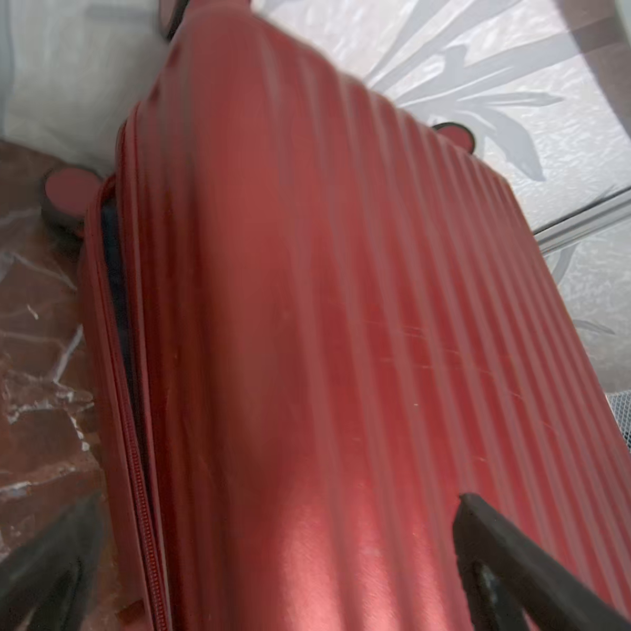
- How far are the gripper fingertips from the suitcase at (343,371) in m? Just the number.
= 0.068
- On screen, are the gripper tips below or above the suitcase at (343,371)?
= below
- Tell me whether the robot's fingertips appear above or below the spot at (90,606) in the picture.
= above
